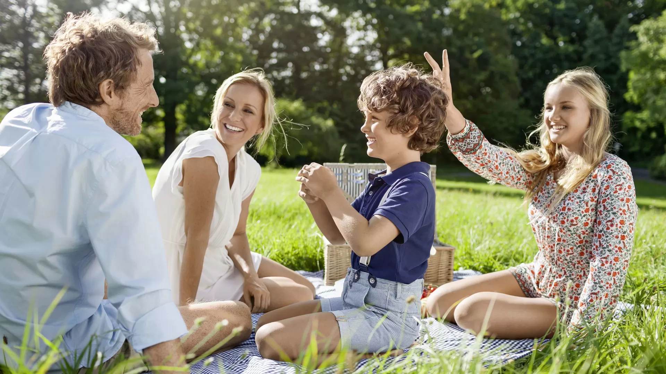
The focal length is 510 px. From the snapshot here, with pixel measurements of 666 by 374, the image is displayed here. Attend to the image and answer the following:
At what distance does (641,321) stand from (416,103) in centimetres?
168

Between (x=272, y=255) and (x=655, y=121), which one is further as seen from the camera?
(x=655, y=121)

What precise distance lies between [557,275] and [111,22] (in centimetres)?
250

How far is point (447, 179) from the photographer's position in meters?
18.3

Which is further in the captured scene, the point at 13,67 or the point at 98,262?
the point at 13,67

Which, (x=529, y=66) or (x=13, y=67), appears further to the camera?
(x=529, y=66)

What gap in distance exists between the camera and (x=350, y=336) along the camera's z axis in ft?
7.01

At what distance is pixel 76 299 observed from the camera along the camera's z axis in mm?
1731

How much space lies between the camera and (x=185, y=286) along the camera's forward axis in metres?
2.72

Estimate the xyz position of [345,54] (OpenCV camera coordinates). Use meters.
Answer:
(0.65, -7.00, 26.92)

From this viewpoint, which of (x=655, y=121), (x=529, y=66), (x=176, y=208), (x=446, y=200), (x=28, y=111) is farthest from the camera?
(x=529, y=66)

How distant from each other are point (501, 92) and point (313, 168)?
26.2 meters

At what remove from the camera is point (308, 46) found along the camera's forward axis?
1040 inches

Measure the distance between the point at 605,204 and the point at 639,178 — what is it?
2277 centimetres

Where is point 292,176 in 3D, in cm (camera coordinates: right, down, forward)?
(-114, -29, 1435)

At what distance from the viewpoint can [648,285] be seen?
3.00 m

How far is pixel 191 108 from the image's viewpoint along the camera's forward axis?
78.0ft

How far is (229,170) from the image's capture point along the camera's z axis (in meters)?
3.14

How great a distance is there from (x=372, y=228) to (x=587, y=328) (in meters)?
1.00

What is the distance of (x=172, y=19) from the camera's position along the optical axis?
79.1 ft

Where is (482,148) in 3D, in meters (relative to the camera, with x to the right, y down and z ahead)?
(0.88, -0.23, 2.99)

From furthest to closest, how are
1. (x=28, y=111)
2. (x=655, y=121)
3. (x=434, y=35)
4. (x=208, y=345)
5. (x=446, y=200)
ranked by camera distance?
(x=434, y=35), (x=655, y=121), (x=446, y=200), (x=208, y=345), (x=28, y=111)

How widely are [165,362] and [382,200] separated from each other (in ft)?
3.63
